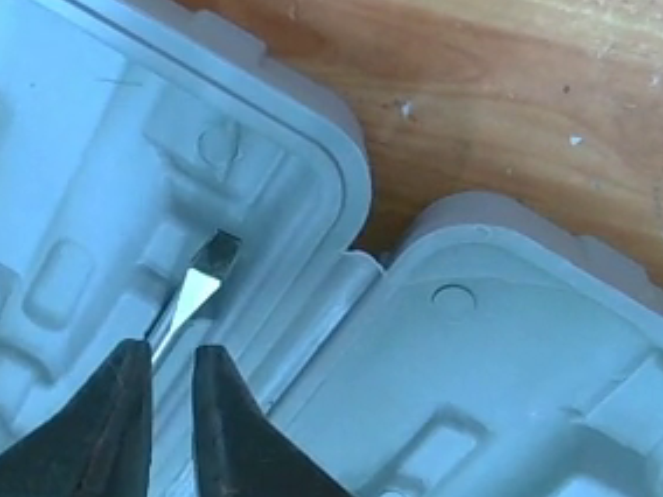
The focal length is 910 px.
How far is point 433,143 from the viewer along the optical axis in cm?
16.8

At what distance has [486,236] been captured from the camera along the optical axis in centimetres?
15.4

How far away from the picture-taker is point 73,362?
0.622 feet

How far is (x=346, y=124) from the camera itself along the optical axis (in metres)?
0.154

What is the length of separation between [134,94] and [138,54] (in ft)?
0.069

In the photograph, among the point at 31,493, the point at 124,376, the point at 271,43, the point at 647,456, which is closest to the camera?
the point at 31,493

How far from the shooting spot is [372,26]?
158 mm

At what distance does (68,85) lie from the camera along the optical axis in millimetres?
164

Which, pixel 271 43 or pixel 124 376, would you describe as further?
pixel 271 43

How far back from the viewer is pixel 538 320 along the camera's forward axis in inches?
6.74

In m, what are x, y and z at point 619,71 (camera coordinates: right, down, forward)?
(0.047, -0.029, 0.157)

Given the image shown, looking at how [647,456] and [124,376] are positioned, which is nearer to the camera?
[124,376]

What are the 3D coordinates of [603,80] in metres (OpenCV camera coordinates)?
(0.045, -0.028, 0.158)

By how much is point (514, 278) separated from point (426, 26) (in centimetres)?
4.6

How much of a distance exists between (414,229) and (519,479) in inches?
2.33

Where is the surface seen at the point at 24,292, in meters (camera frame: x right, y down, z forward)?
(-0.066, 0.010, 0.188)

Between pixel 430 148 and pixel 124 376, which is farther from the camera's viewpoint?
pixel 430 148

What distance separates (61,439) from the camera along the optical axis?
9.8cm

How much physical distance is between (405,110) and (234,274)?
1.71 inches

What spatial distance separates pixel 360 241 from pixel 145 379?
0.196 feet

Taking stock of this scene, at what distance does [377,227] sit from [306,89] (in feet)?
0.113

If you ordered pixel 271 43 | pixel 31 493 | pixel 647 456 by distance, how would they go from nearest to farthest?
pixel 31 493
pixel 271 43
pixel 647 456

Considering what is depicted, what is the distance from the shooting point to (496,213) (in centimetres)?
16.0
